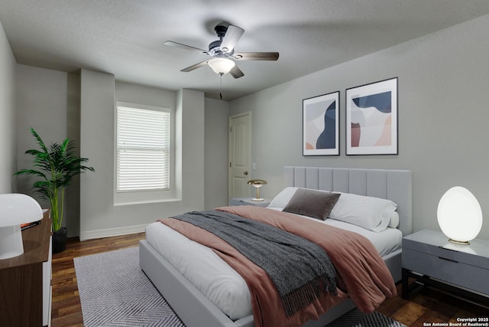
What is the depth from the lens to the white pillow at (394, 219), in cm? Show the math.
Edge pixels: (396, 211), (391, 228)
Actual span parallel to the image plane ~ 19.0 cm
Span in the image = sqrt((396 - 391)**2 + (228 - 211)**2) = 18 px
Focal length ~ 260 px
Distance = focal length * actual span / span in the image = 260 * 19.0 / 18 = 274.4 cm
